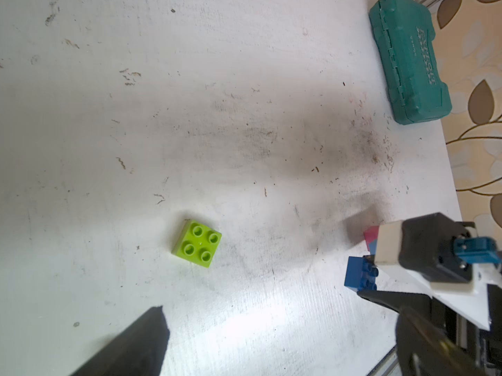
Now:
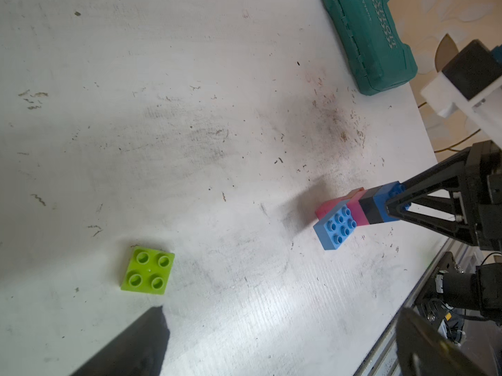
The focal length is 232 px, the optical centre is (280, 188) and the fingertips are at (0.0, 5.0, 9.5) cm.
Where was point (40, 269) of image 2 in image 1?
[113, 222]
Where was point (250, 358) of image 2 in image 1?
[267, 347]
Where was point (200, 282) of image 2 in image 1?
[235, 265]
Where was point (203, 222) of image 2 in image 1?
[245, 212]
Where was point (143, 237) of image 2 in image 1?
[196, 213]
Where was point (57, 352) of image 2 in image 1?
[115, 298]
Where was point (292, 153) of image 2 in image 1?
[328, 165]
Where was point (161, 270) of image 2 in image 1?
[210, 245]
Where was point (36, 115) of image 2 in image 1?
[129, 91]
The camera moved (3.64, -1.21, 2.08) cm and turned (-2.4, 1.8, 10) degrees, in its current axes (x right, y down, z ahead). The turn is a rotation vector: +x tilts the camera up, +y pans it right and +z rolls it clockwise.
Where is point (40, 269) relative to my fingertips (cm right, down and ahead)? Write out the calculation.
Same point in image 1: (113, 222)
Lens distortion: small
With the camera's turn undone = (113, 222) rotated by (2.4, -1.8, -10) degrees = (111, 242)
Disparity in x = 111 - 40 = 71 px
Pixels from centre = 111 - 280 = -169 px
Depth = (focal length * move right - pixels from centre * move ahead) / disparity = (232 * 3.64 - (-169) * 2.08) / 71 = (844.48 - (-351.52)) / 71 = 1196 / 71 = 16.8 cm
Right of the camera ~ -17.5 cm
Down from the camera ~ 5.5 cm
From the fingertips = (right, down, depth) - fingertips = (-17.5, 5.5, 16.8) - (0.0, 5.0, 9.5) = (-17.5, 0.5, 7.3) cm
Would the fingertips close on that exact spot? no
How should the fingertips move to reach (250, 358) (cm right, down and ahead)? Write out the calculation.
Same point in image 1: (267, 347)
Lens distortion: small
With the camera's turn undone = (267, 347) rotated by (2.4, -1.8, -10) degrees = (286, 334)
Disparity in x = 286 - 250 = 36 px
Pixels from centre = 286 - 280 = 6 px
Depth = (focal length * move right - pixels from centre * move ahead) / disparity = (232 * 3.64 - 6 * 2.08) / 36 = (844.48 - 12.48) / 36 = 832 / 36 = 23.1 cm
Right of the camera ~ -3.0 cm
Down from the camera ~ 15.9 cm
From the fingertips = (right, down, depth) - fingertips = (-3.0, 15.9, 23.1) - (0.0, 5.0, 9.5) = (-3.0, 10.9, 13.6) cm
Would the fingertips close on that exact spot? no
